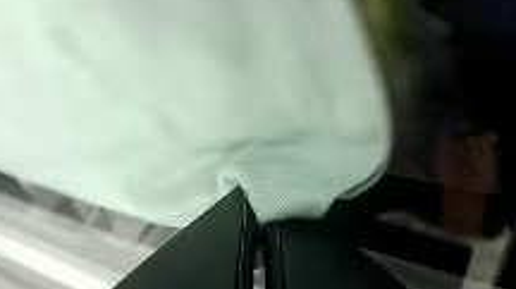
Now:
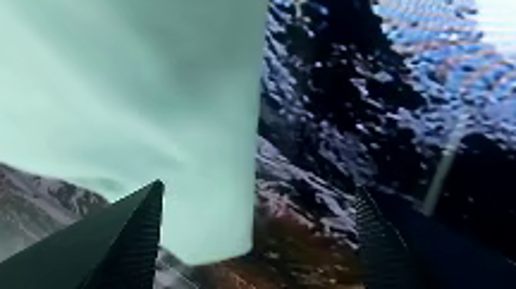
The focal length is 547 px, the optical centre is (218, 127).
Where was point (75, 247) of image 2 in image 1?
on the gripper
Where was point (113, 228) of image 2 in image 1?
on the gripper
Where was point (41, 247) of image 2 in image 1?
on the gripper
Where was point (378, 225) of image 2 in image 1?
on the gripper
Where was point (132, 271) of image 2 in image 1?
on the gripper
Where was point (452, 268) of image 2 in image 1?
on the gripper
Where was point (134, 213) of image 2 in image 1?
on the gripper
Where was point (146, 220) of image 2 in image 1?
on the gripper
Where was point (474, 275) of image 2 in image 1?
on the gripper
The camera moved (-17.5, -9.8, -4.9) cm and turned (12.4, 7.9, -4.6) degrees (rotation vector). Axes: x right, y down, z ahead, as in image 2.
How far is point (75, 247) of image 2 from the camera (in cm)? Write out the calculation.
Same point in image 1: it moves with the camera, so can't triangulate
Estimated depth ≈ 12.6 cm
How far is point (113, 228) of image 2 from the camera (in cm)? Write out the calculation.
Same point in image 1: it moves with the camera, so can't triangulate
Estimated depth ≈ 13.8 cm
